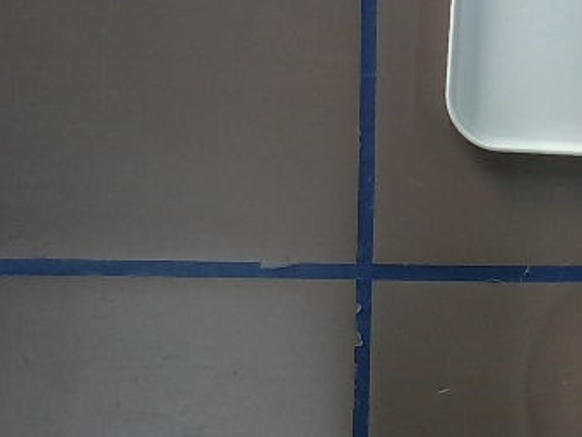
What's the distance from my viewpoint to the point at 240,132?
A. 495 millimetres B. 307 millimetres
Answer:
A
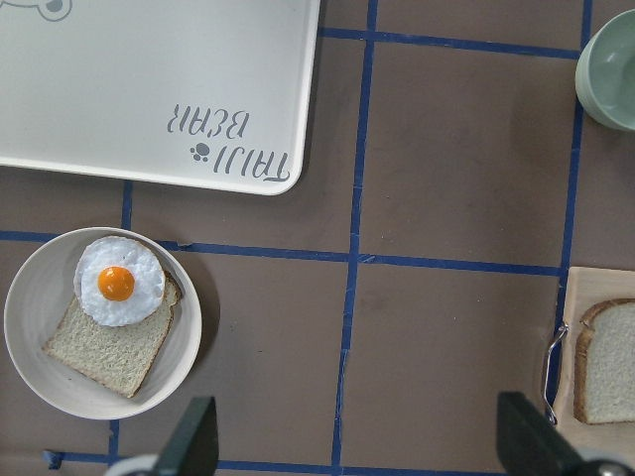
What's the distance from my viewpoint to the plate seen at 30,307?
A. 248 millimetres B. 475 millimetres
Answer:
B
